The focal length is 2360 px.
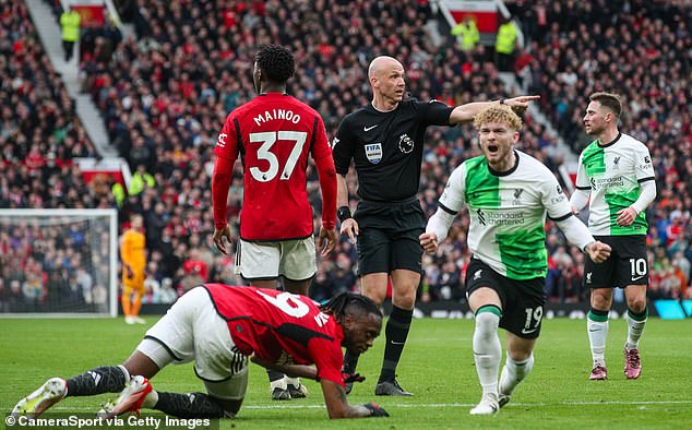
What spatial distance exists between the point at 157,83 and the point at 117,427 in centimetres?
5011

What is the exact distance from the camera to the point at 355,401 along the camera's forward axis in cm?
1811

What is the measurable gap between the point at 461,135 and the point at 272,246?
44903 millimetres

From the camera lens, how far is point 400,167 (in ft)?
65.7

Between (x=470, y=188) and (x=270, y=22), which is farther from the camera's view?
(x=270, y=22)

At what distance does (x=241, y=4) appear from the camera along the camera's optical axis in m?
71.0

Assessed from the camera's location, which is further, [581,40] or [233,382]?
[581,40]

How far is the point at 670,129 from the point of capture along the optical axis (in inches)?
2596

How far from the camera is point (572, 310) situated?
5169 centimetres

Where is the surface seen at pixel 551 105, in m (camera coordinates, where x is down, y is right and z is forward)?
(-3.26, 6.11, 69.94)

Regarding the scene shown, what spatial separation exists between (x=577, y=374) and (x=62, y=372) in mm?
5179

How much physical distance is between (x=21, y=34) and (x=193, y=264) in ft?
54.6

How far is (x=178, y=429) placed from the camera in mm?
13984

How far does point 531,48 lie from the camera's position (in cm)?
7519

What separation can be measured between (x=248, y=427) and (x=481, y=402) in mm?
2015

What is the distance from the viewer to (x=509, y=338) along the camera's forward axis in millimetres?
16641

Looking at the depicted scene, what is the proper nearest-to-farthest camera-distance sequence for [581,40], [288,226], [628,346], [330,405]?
[330,405] → [288,226] → [628,346] → [581,40]

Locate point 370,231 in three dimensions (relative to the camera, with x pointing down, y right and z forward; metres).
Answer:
(0.14, 0.21, 20.00)

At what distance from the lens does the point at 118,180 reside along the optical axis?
192 feet

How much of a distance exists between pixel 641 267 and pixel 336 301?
817cm

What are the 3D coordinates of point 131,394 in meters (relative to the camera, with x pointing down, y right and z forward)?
(1.06, -1.26, 13.89)

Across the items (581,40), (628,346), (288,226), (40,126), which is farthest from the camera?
(581,40)
